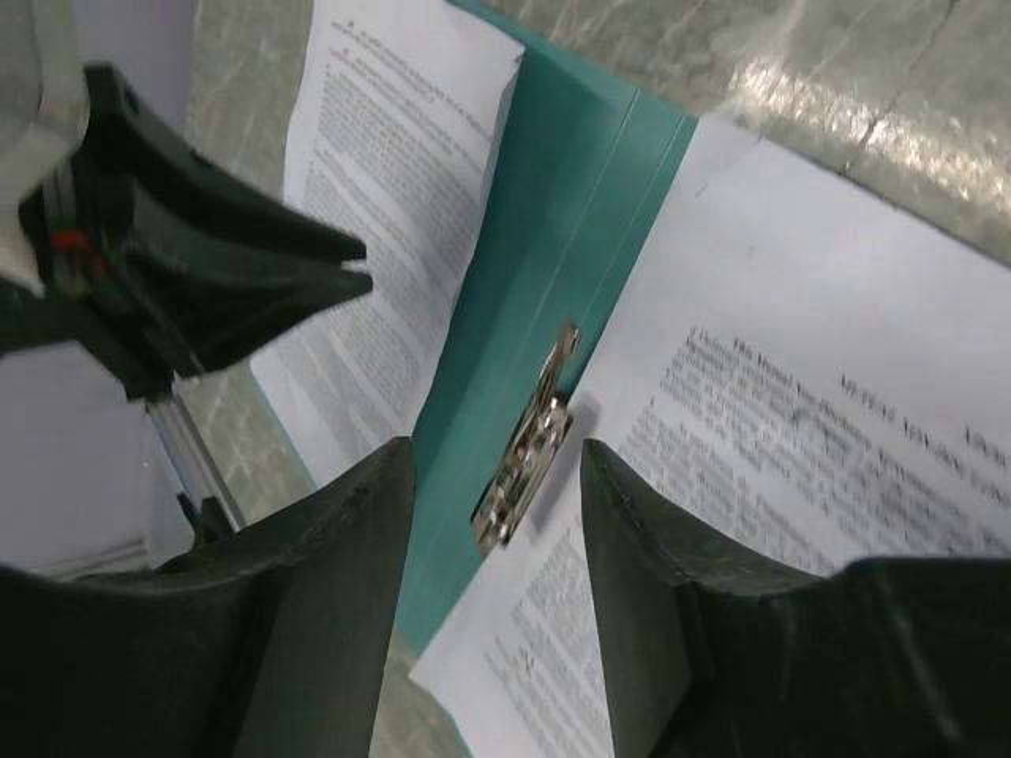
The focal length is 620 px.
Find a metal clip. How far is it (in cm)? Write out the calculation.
Pixel: (545, 422)
Edge pixels: (513, 432), (555, 452)
Span in pixels = sqrt((555 - 513)^2 + (452 - 432)^2) = 47 px
Physical span: about 2.0 cm
Distance = focal length * physical span / span in pixels = 620 * 2.0 / 47 = 26.4 cm
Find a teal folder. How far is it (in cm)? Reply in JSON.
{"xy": [594, 149], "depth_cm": 21.9}
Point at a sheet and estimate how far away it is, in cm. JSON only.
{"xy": [798, 367], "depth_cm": 17.7}
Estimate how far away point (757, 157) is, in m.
0.179
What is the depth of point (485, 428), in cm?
27.9
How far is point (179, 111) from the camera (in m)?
0.525
